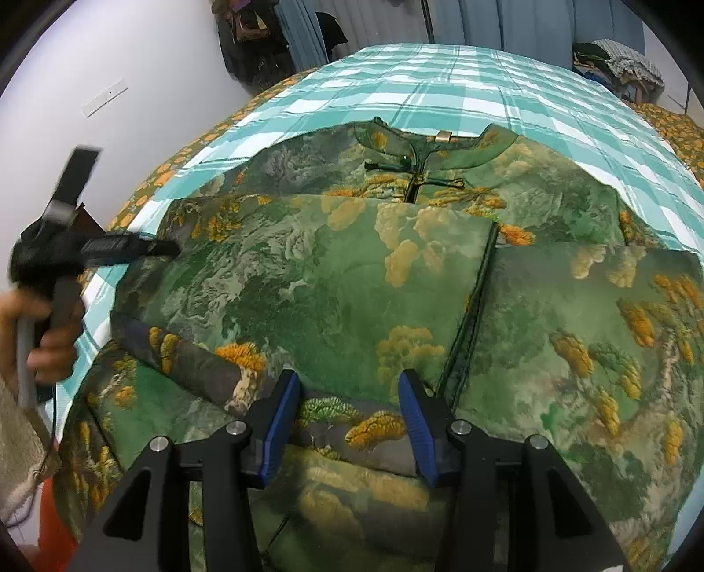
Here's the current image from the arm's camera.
[INFO] camera-nearest of the spot at pixel (x=411, y=434) and the large green garment near (x=335, y=282): the spot at pixel (x=411, y=434)
[INFO] depth at the spot at pixel (x=232, y=132): 0.476m
[INFO] range to the spot at pixel (x=401, y=216): 0.134m
[INFO] the spot at pixel (x=452, y=89) z distance from camera: 0.383m
[INFO] the spot at pixel (x=411, y=434) → the large green garment near (x=335, y=282) length: 0.078m
[INFO] which nearer the spot at pixel (x=482, y=417) vs the spot at pixel (x=445, y=88): the spot at pixel (x=482, y=417)
[INFO] est. distance the spot at pixel (x=510, y=218) to the spot at pixel (x=445, y=88): 0.454m
